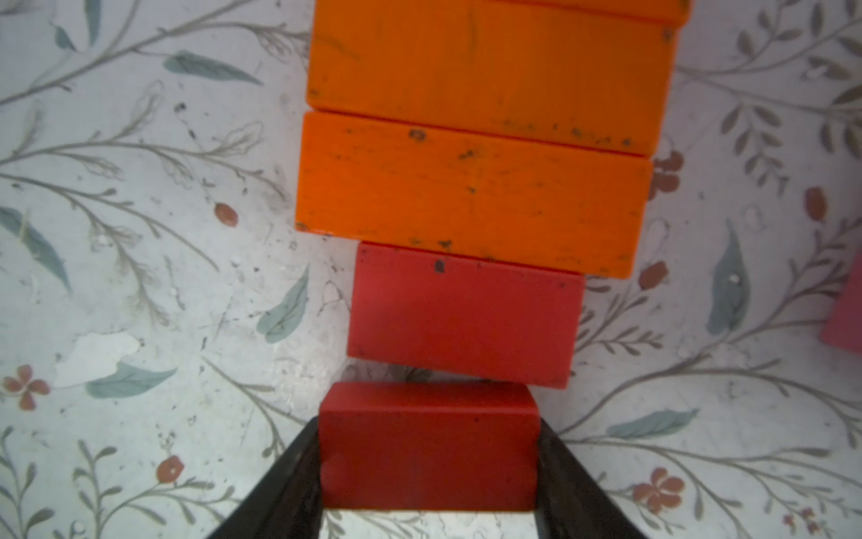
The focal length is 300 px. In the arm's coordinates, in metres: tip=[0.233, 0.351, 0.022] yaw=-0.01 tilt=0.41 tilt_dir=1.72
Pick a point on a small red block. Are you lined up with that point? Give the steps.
Small red block: pixel (427, 448)
Where the gripper would land: (429, 436)
Gap right in the image ≈ 0.000 m
Gap up in the image ≈ 0.005 m, ignoring height (the point only appears below the landing spot because of the viewpoint)
Image right, in the arm's axes = (cos(yaw), sin(yaw)) = (cos(-0.01), sin(-0.01)) = (1.000, -0.010)
Image up, in the arm's axes = (-sin(yaw), cos(yaw)) = (0.010, 1.000)
Move = gap right · image right + gap up · image up = 0.000 · (1.000, -0.010) + 0.005 · (0.010, 1.000) = (0.000, 0.005) m
New position = tip + move = (0.233, 0.351) + (0.000, 0.005) = (0.233, 0.356) m
Distance to move = √(0.000² + 0.005²) = 0.005 m
Lined up (within 0.02 m)? 0.005 < 0.02, so yes
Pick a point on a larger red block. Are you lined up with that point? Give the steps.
Larger red block: pixel (463, 317)
Where the gripper would land: (429, 436)
Gap right in the image ≈ 0.009 m
Gap up in the image ≈ 0.039 m
Image right, in the arm's axes = (cos(yaw), sin(yaw)) = (cos(-0.01), sin(-0.01)) = (1.000, -0.010)
Image up, in the arm's axes = (-sin(yaw), cos(yaw)) = (0.010, 1.000)
Move = gap right · image right + gap up · image up = 0.009 · (1.000, -0.010) + 0.039 · (0.010, 1.000) = (0.009, 0.039) m
New position = tip + move = (0.233, 0.351) + (0.009, 0.039) = (0.242, 0.390) m
Distance to move = √(0.009² + 0.039²) = 0.040 m
Lined up (within 0.02 m)? 0.040 ≥ 0.02, so no
